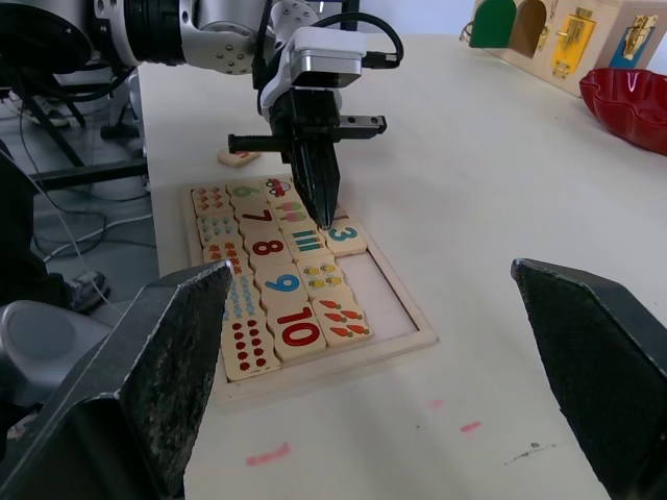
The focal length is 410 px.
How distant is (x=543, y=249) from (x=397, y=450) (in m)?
0.202

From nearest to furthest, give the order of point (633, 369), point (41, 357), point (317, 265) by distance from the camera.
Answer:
point (633, 369) < point (317, 265) < point (41, 357)

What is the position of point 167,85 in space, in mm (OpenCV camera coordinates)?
(-207, -203, 504)

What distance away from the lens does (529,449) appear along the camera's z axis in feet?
0.639

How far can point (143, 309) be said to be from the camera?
0.224 feet

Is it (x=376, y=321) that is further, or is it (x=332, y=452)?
(x=376, y=321)

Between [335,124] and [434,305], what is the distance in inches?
5.59

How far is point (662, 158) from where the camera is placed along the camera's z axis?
1.474ft

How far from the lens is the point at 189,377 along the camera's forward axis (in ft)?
0.243

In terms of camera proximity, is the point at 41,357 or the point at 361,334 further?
the point at 41,357

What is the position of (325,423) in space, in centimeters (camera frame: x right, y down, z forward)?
(-0.4, 8.6, 19.9)

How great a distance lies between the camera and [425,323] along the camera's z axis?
9.81 inches

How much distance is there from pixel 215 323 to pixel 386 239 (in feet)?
0.758

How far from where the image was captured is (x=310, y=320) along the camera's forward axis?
24.0cm

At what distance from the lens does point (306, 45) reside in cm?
25.0

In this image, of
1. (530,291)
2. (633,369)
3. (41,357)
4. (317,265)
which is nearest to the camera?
(633,369)

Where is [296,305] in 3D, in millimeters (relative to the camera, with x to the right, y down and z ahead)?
(-22, 35, 248)

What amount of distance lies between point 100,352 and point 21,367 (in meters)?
0.366

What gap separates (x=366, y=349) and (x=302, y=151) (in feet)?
0.477

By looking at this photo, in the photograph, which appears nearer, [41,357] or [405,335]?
[405,335]

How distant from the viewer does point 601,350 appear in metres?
0.069

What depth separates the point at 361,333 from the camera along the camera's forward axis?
0.235 metres

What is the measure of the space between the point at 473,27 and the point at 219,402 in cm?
70.5
